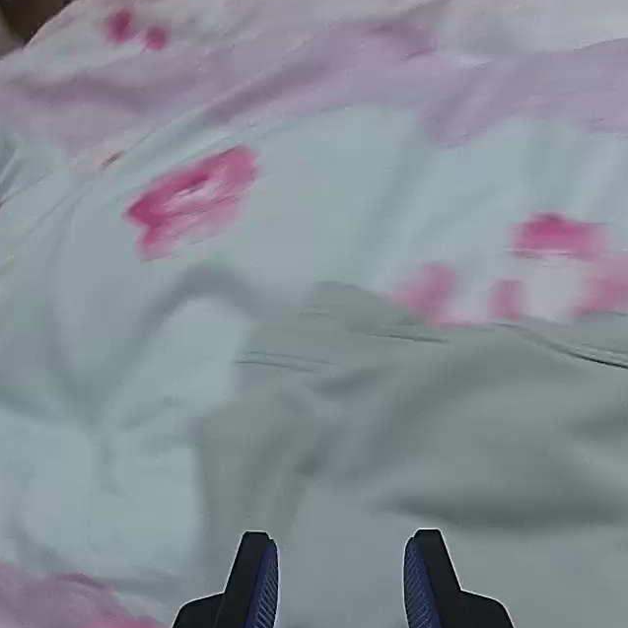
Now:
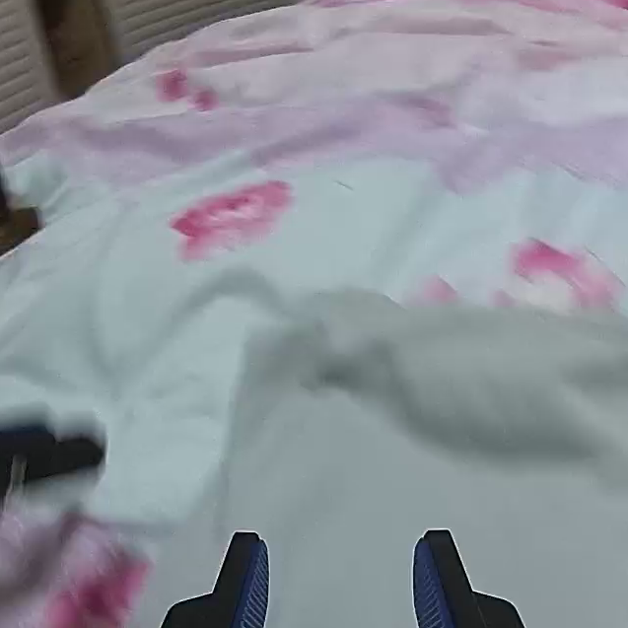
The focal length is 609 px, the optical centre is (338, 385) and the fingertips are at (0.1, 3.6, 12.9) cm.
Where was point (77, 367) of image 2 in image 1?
[47, 390]
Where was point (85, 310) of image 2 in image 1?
[48, 323]
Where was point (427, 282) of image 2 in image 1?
[418, 270]
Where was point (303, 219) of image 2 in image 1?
[273, 195]
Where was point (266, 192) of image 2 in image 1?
[229, 164]
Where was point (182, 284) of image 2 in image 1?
[147, 287]
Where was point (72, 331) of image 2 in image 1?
[38, 347]
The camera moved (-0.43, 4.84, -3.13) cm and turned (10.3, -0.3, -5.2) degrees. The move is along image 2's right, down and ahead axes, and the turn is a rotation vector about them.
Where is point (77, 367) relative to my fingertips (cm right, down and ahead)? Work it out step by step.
Same point in image 1: (47, 390)
Lens distortion: large, but it has little effect on this depth
With the camera's turn undone = (47, 390) rotated by (-10.3, 0.3, 5.2) degrees = (43, 474)
Shift in y = 474 - 367 = 107 px
Pixels from centre = 474 - 385 = 89 px
Depth = (focal length × move down - pixels from centre × move ahead) / shift = (609 × 4.84 - 89 × (-3.13)) / 107 = (2947.56 - (-278.57)) / 107 = 3226.13 / 107 = 30.2 cm
Right of the camera ≈ -13.9 cm
Down from the camera ≈ -1.0 cm
From the fingertips = (right, down, depth) - fingertips = (-13.9, -1.0, 30.2) - (0.1, 3.6, 12.9) = (-14.0, -4.6, 17.3) cm
Would closing now pinch that exact spot? no
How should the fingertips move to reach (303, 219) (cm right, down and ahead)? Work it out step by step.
Same point in image 1: (273, 195)
Lens distortion: small
With the camera's turn undone = (273, 195) rotated by (-10.3, 0.3, 5.2) degrees = (291, 305)
Shift in y = 305 - 219 = 86 px
Pixels from centre = 305 - 385 = -80 px
Depth = (focal length × move down - pixels from centre × move ahead) / shift = (609 × 4.84 - (-80) × (-3.13)) / 86 = (2947.56 - 250.4) / 86 = 2697.16 / 86 = 31.4 cm
Right of the camera ≈ -1.9 cm
Down from the camera ≈ -8.8 cm
From the fingertips = (right, down, depth) - fingertips = (-1.9, -8.8, 31.4) - (0.1, 3.6, 12.9) = (-2.0, -12.4, 18.5) cm
Would closing now pinch that exact spot? no
